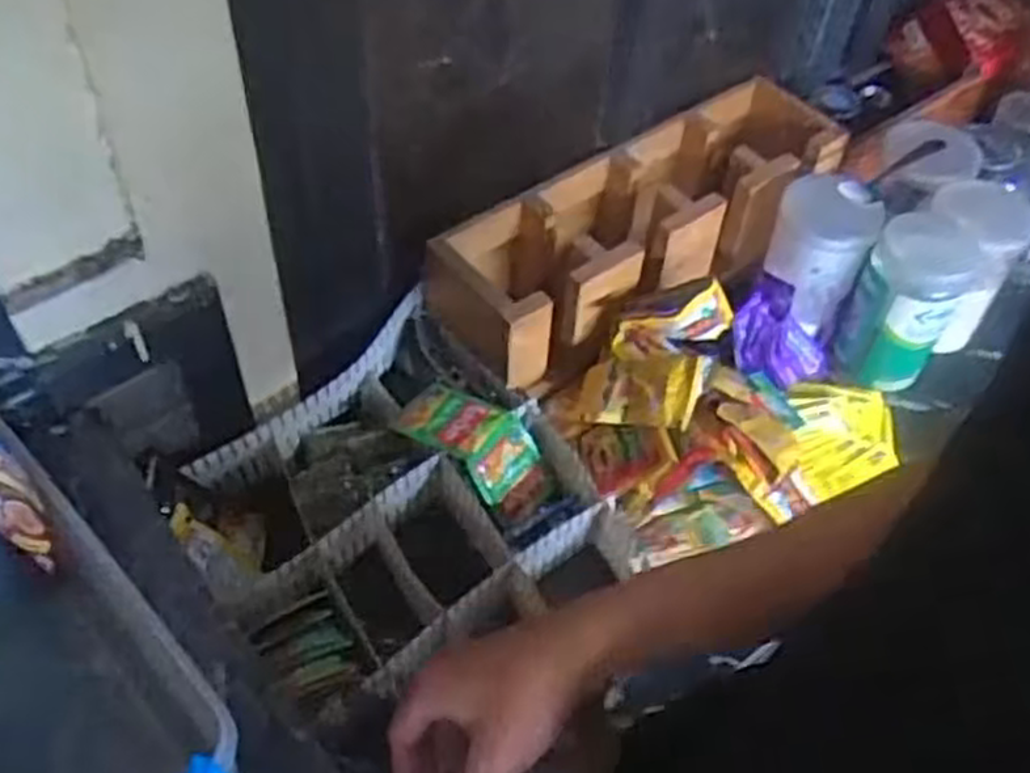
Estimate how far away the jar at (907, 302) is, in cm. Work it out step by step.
Edge pixels: (952, 221), (854, 385)
True size: about 18.8 cm
Size in pixels = sqrt((952 - 854)^2 + (385 - 221)^2) = 191 px
Focal length: about 980 px
Depth = focal length * true size / size in pixels = 980 * 18.8 / 191 = 96.5 cm
